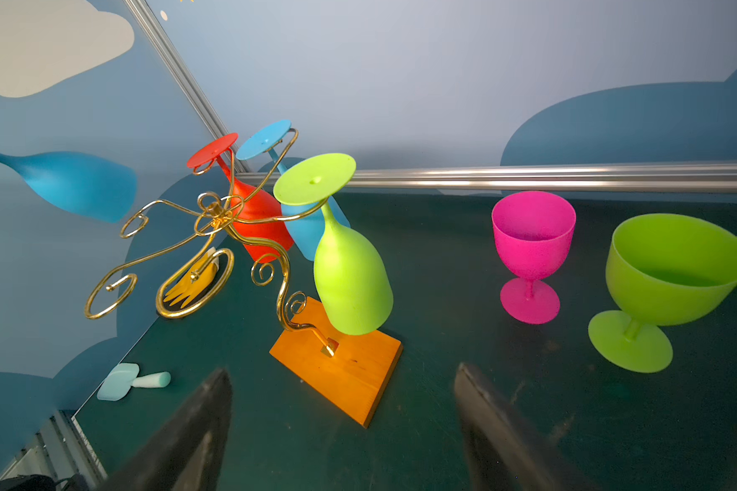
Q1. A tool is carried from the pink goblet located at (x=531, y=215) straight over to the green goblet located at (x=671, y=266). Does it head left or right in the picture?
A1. right

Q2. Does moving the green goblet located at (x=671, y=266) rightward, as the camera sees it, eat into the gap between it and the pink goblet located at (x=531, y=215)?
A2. no

